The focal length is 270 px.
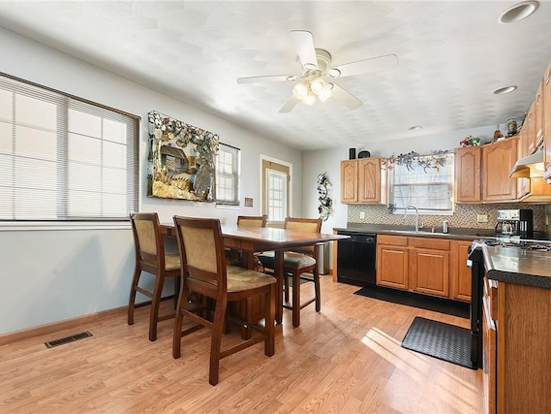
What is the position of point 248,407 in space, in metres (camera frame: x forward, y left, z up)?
(1.49, 0.15, -1.09)

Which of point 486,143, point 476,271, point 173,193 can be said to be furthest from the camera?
point 486,143

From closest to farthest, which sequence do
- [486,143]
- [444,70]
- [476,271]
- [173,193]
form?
[476,271]
[444,70]
[173,193]
[486,143]

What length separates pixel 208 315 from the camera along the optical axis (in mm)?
2563

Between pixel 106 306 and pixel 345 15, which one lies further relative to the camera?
pixel 106 306

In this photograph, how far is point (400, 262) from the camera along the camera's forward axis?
12.3 ft

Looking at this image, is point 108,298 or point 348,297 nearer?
point 108,298

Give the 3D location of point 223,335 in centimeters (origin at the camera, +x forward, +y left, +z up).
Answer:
(234, 45, -111)

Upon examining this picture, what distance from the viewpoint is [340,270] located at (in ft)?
14.2

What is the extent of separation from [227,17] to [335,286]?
3.54m

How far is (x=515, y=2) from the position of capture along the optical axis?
166 centimetres

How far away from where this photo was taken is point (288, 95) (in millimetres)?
3014

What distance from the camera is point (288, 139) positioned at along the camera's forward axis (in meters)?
4.75

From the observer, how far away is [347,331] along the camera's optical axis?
251 centimetres

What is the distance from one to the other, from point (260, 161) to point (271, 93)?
1.66 metres

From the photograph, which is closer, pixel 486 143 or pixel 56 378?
pixel 56 378

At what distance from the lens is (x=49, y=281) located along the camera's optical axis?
222 cm

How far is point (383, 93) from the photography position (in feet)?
9.62

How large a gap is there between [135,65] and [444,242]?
3.92 metres

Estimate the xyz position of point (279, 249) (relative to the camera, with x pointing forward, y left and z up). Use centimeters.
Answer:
(199, -2, -31)

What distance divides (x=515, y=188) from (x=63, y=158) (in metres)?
4.59

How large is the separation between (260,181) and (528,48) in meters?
3.30

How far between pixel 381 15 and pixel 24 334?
3.47 metres
